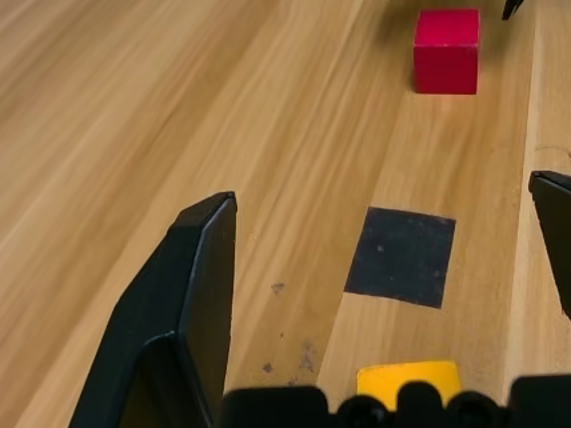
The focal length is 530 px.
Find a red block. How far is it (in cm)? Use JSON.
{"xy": [446, 32], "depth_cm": 33.5}
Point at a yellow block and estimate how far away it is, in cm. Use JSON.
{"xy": [380, 382], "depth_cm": 19.7}
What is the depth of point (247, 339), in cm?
26.1
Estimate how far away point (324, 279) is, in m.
0.276
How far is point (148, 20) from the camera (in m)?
0.484
